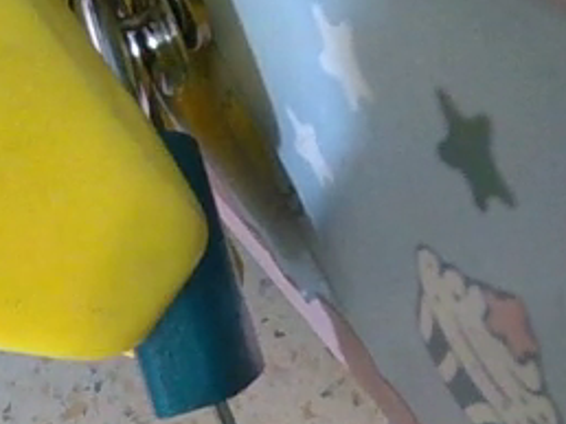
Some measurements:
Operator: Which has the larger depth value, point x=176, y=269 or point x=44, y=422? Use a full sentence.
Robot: In this photo, of point x=176, y=269 and point x=44, y=422, the more distant one is point x=44, y=422.
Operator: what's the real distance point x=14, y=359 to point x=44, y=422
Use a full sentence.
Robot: Going straight from point x=14, y=359 to point x=44, y=422 covers 0.021 m.
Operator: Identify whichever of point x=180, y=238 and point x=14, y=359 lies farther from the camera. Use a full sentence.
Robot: Comparing point x=180, y=238 with point x=14, y=359, the object at greater depth is point x=14, y=359.
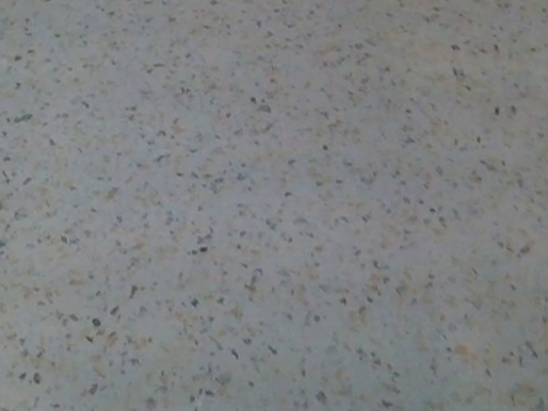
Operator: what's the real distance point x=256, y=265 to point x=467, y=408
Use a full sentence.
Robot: Going straight from point x=256, y=265 to point x=467, y=408 covers 0.082 m.
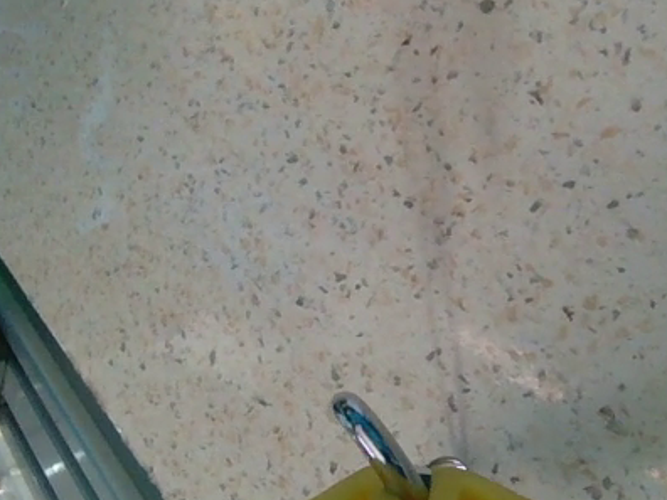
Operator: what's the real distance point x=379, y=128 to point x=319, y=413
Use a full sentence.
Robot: Going straight from point x=379, y=128 to point x=319, y=413 covers 0.077 m.
